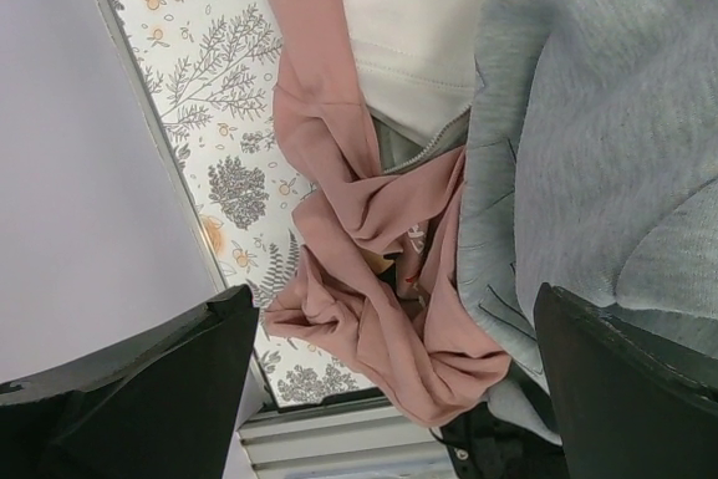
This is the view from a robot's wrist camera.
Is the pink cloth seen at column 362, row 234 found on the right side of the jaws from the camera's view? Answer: nope
